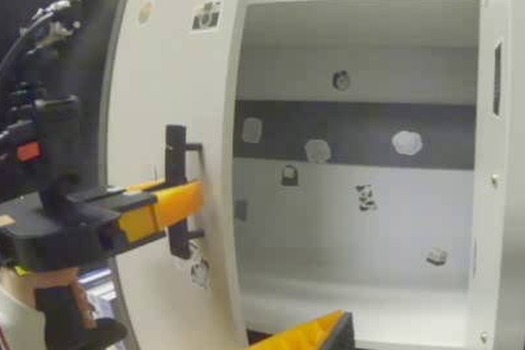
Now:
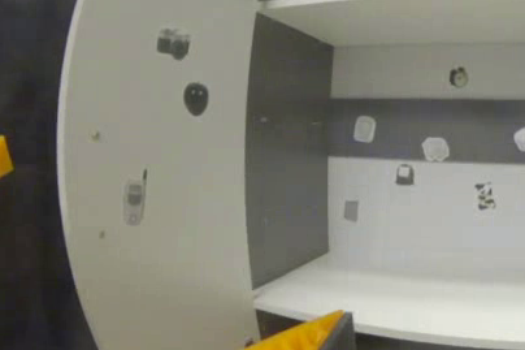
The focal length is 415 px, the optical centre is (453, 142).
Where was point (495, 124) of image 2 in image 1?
[375, 126]
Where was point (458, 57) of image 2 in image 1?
[340, 61]
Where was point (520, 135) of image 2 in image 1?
[398, 138]
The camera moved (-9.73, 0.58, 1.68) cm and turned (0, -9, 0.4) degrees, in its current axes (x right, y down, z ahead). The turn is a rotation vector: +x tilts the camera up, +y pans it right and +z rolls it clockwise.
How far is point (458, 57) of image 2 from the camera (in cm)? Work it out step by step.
Same point in image 1: (340, 61)
Lens distortion: too large to triangulate
Depth ≈ 73.3 cm
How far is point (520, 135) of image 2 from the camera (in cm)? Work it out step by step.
Same point in image 1: (398, 138)
Lens distortion: small
Corrected for the turn = (398, 138) rotated by (0, 9, -0.4) degrees = (463, 138)
Parallax in x = 463 − 520 = -57 px
Pixels from centre = 463 − 453 = 10 px
Depth = (focal length × move right − pixels from centre × move ahead) ÷ parallax = (415 × (-9.73) − 10 × 1.68) ÷ (-57) = (-4037.95 − 16.8) ÷ (-57) = -4054.75 ÷ (-57) = 71.1 cm
